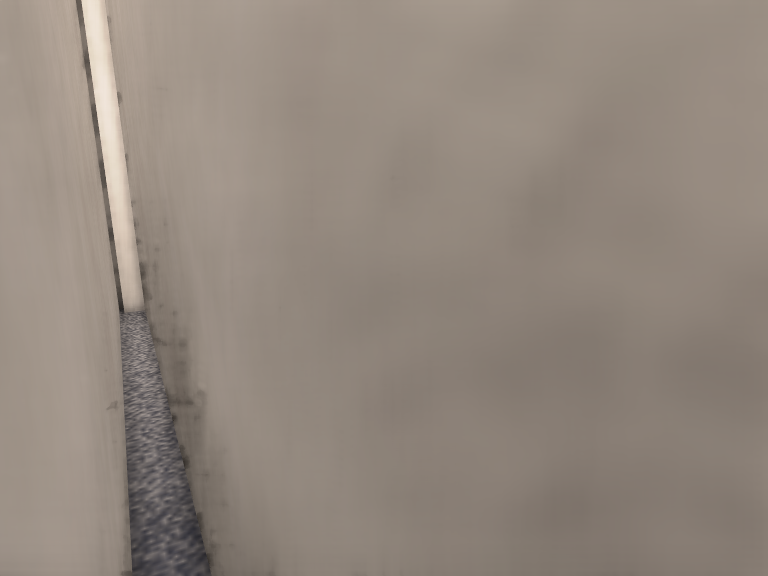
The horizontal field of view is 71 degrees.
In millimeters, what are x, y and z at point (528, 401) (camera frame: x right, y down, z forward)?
(24, 19, 89)

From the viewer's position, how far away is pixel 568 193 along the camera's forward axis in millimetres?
76

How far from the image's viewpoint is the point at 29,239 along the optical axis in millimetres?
285

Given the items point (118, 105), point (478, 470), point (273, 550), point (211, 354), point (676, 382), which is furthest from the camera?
point (118, 105)

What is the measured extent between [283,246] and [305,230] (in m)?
0.031

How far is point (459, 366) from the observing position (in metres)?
0.107

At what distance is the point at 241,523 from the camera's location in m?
0.419

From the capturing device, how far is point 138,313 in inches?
89.56

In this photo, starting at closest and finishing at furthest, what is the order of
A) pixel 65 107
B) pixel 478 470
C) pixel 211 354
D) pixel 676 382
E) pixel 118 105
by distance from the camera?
1. pixel 676 382
2. pixel 478 470
3. pixel 211 354
4. pixel 65 107
5. pixel 118 105

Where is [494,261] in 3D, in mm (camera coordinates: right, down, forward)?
(19, -5, 93)

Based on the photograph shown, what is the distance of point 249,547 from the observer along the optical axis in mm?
397

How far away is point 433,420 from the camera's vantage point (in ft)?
0.393

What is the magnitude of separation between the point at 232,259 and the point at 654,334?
279 mm

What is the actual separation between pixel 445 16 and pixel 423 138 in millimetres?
22

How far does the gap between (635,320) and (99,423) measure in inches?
23.97

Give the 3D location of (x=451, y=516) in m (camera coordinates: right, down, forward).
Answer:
(0.015, 0.050, 0.118)

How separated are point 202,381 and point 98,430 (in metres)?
0.111

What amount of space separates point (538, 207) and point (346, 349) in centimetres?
9.4

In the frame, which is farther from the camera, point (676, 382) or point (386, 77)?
point (386, 77)

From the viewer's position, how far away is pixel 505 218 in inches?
3.51

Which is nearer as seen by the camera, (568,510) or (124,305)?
(568,510)

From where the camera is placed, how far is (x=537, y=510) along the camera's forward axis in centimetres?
9.1

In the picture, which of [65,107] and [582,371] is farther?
[65,107]
